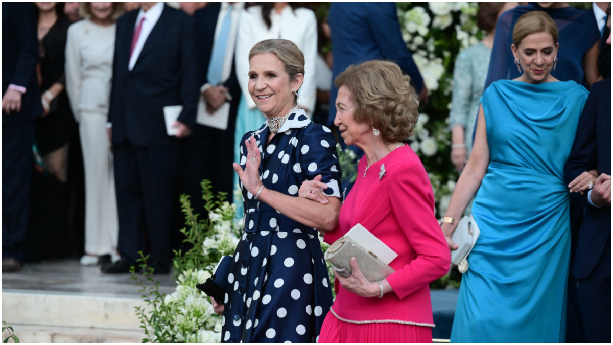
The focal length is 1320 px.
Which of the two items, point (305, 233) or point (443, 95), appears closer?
point (305, 233)

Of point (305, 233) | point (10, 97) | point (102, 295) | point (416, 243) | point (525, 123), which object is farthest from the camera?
point (10, 97)

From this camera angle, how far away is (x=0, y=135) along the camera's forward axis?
35.1 ft

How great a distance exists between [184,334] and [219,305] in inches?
45.7

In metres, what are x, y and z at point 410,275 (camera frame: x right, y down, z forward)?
(0.33, 0.32, 4.12)

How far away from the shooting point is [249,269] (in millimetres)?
4945

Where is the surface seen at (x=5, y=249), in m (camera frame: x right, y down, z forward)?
(-2.48, 0.63, 10.91)

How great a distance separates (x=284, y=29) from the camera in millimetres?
10336

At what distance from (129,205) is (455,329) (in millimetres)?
5105

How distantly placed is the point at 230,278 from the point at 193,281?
1648mm

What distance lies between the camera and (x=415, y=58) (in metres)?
11.0

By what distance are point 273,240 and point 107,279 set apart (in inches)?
225

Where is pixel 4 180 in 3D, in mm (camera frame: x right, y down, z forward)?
(-2501, 68, 10969)

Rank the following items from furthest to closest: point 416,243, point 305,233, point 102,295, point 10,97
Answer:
point 10,97, point 102,295, point 305,233, point 416,243

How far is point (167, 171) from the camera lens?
35.8 feet

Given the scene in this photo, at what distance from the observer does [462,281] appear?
21.7ft

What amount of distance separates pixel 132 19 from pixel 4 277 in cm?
241

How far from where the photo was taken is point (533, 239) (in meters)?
6.36

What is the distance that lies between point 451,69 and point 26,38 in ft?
11.6

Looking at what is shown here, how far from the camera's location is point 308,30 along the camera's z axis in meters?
10.4

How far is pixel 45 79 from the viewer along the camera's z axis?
12.0 metres

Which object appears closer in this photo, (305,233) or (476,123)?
(305,233)

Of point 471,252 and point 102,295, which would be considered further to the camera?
point 102,295
